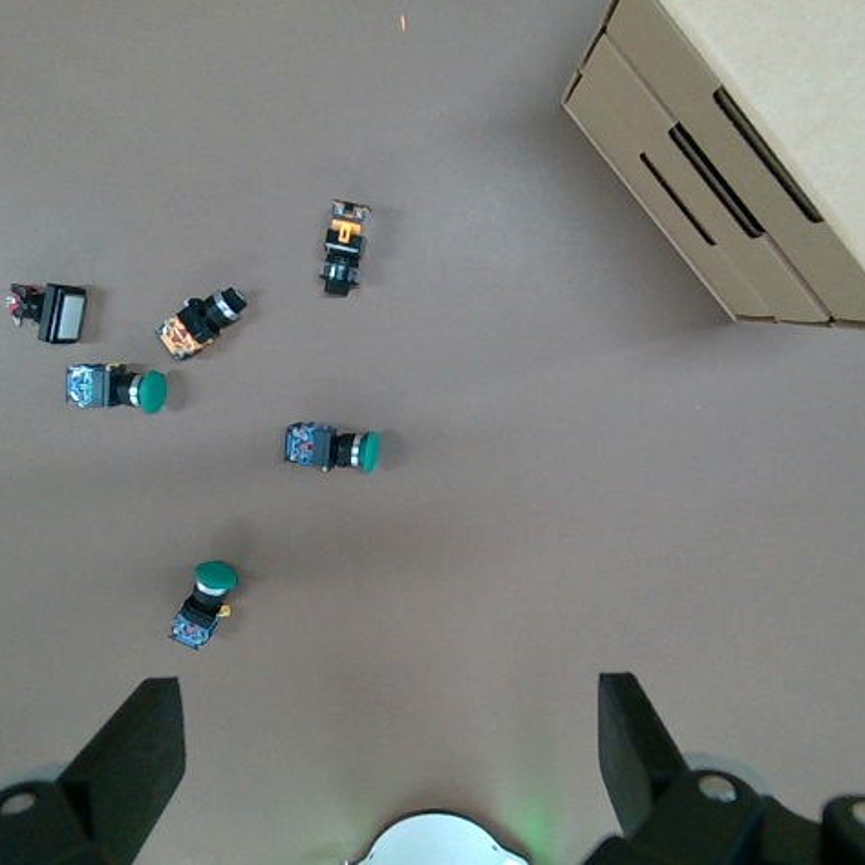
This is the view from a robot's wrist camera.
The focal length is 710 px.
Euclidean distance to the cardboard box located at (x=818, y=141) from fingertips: 0.35 m
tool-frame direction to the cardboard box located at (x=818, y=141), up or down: up
